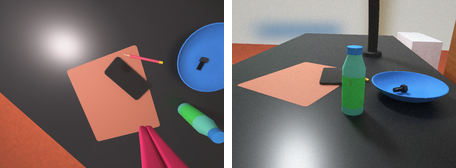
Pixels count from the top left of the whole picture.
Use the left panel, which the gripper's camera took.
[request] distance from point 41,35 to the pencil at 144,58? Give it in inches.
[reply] The straight-line distance between point 41,35 and the pencil at 144,58 is 13.4 in.
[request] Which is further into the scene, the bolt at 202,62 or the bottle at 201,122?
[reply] In this photo, of the bolt at 202,62 and the bottle at 201,122, the more distant one is the bolt.
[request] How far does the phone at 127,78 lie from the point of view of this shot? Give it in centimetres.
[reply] The phone at 127,78 has a depth from the camera of 35.7 cm.
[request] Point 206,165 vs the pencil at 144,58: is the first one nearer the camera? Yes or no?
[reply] no
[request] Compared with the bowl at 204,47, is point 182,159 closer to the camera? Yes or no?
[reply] no
